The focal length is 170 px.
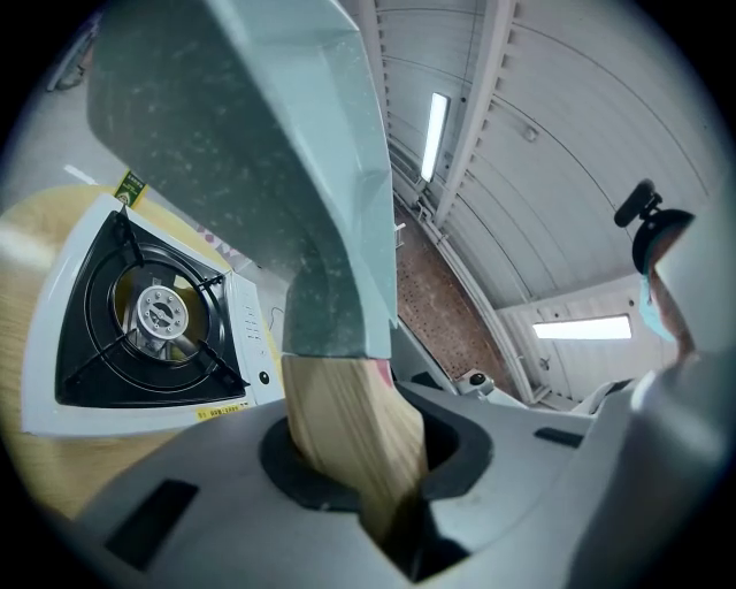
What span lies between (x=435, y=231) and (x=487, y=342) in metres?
2.156

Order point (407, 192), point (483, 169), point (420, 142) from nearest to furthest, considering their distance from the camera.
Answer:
1. point (483, 169)
2. point (420, 142)
3. point (407, 192)

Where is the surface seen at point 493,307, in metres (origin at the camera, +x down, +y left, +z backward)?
(0.204, -2.341, -2.879)

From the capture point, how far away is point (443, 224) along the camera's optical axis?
10.270 feet

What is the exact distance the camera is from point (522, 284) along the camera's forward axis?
6.594 feet

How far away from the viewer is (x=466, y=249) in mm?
2891

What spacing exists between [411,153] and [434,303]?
2798 mm

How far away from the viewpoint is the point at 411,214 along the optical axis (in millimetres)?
3303

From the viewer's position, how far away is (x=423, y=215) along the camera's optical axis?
9.897 ft

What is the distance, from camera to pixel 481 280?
2.898 meters

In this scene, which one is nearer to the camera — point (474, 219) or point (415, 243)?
point (474, 219)

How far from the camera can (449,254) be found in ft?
9.116

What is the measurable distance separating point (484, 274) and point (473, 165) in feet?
5.920

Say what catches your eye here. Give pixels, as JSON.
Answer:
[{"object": "white single-burner gas stove", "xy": [150, 316]}]

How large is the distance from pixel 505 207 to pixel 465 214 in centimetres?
79.4

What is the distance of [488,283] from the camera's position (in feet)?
9.092

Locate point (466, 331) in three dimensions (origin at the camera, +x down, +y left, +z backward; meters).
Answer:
(0.599, -1.641, -2.716)

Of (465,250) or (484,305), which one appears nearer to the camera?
(484,305)
